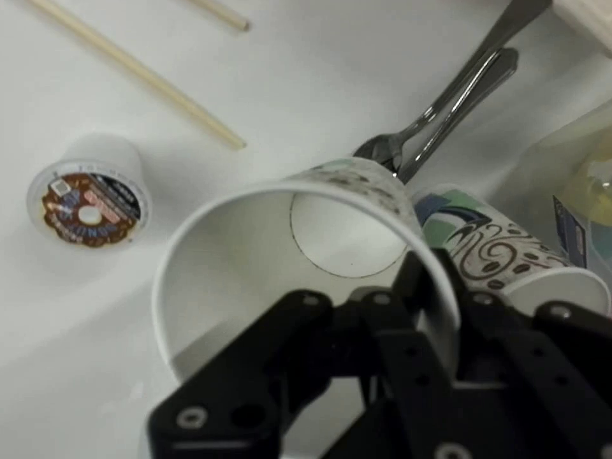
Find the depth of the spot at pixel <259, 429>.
About 8.6 cm
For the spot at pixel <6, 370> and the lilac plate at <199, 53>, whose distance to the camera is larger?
No lilac plate visible
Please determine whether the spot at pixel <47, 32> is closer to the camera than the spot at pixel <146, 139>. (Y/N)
Y
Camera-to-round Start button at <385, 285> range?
Not in frame
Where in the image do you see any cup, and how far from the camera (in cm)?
<227, 274>, 19.2 cm
